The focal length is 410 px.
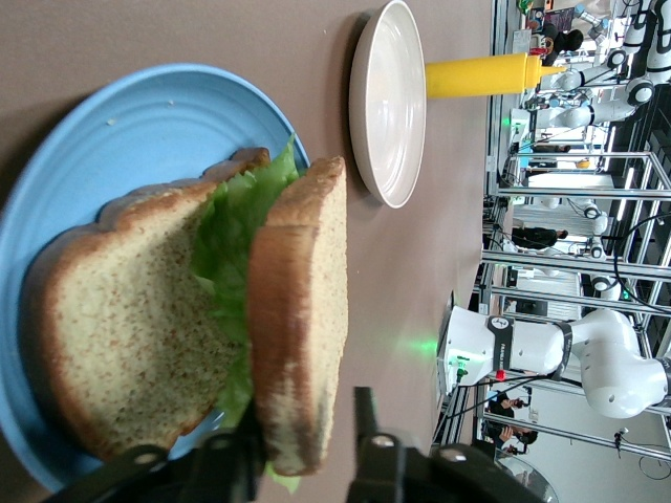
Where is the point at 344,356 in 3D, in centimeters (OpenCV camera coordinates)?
(0.6, 10.2, 41.1)

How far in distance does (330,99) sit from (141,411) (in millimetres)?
266

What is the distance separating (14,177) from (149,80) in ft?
0.192

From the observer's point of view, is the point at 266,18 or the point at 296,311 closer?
the point at 296,311

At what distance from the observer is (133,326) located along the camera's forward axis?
0.154 metres

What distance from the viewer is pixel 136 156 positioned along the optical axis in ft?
0.551

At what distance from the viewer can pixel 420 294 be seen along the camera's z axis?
2.296 feet

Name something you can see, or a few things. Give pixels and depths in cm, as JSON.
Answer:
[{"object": "plate", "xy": [127, 116], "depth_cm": 15.9}]

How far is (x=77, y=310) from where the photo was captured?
0.136 meters

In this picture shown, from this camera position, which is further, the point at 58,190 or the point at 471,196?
the point at 471,196

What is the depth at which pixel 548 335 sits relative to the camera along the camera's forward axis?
0.877 meters

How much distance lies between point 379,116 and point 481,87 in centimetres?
18.9

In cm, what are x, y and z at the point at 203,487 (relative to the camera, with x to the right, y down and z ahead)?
(-3.1, 5.3, 9.2)

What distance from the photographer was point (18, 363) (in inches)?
5.05

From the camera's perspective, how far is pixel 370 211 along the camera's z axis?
1.434 feet

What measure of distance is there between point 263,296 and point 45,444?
9.1cm

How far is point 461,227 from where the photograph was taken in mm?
1048

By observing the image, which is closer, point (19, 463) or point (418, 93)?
point (19, 463)
